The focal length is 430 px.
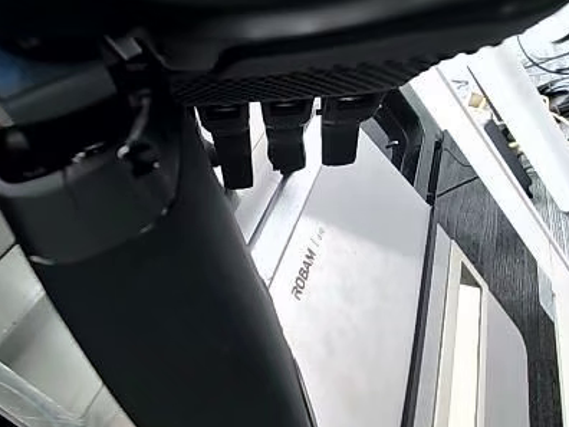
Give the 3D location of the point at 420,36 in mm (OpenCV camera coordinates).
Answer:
(16, -21, 55)

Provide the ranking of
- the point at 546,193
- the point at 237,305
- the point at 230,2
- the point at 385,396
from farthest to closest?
the point at 546,193 > the point at 385,396 > the point at 237,305 > the point at 230,2

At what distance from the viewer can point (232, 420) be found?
0.08 metres

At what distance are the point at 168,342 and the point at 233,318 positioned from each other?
11 millimetres

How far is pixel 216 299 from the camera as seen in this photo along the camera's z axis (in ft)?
0.23

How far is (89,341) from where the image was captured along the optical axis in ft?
0.21

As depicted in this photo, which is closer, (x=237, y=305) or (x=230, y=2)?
(x=230, y=2)

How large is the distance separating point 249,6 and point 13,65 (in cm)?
3.1

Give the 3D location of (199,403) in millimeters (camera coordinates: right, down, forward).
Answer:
(-15, 33, 75)

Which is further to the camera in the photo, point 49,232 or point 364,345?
point 364,345

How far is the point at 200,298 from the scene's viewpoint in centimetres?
6.8

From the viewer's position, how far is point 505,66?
68.0cm

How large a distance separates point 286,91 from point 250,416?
0.192 ft

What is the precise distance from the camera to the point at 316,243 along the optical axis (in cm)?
28.1

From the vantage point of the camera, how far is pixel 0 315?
0.15 m

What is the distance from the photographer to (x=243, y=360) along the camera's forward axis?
0.08m

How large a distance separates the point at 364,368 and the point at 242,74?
0.809ft

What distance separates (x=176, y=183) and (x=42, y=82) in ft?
0.07

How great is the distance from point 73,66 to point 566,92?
1.16m

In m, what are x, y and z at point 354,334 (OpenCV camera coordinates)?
(0.042, 0.074, 0.276)

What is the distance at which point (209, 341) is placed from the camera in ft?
0.23

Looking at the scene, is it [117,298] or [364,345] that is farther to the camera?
[364,345]

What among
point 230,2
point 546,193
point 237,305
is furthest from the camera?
point 546,193
